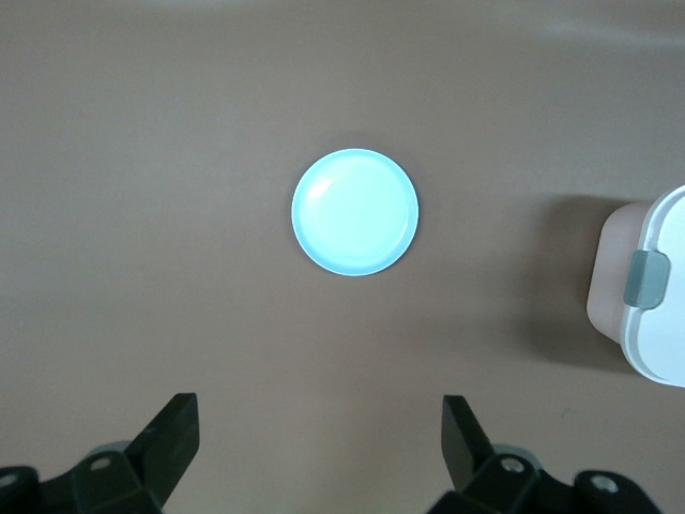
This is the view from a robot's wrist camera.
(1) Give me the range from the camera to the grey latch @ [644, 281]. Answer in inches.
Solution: 18.2 inches
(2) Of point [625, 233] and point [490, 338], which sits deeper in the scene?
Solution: Point [490, 338]
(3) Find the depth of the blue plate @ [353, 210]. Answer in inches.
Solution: 24.4 inches
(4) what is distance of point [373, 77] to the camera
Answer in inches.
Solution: 23.7 inches
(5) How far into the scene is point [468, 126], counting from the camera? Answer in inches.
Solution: 23.8 inches
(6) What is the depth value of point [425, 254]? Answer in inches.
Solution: 24.7 inches
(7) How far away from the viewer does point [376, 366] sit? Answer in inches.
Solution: 25.6 inches
